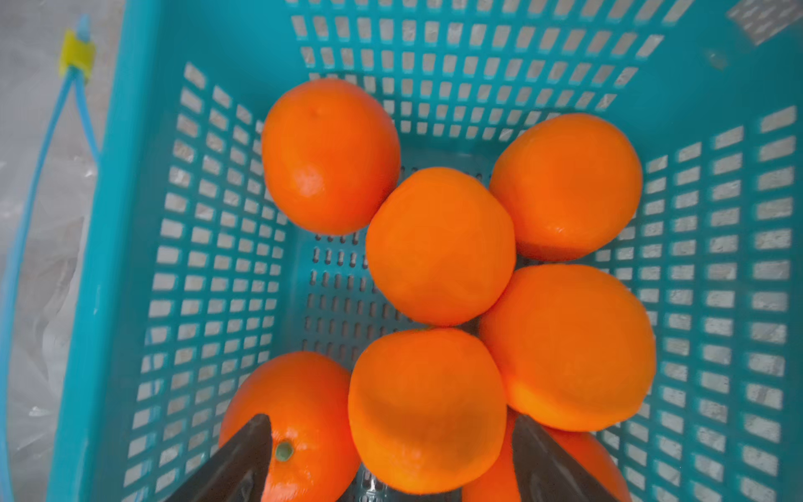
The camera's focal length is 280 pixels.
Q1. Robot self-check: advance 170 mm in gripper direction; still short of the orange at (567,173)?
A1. no

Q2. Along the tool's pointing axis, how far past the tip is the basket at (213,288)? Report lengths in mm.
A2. 73 mm

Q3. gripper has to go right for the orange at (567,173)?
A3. yes

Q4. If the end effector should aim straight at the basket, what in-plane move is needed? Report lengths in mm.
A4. left 103 mm, up 4 mm

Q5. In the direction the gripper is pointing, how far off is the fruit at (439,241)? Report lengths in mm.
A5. 61 mm

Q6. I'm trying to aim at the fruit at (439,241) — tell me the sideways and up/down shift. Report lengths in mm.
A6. right 21 mm, up 36 mm

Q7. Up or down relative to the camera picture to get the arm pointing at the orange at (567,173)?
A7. up

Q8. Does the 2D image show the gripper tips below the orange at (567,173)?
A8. yes

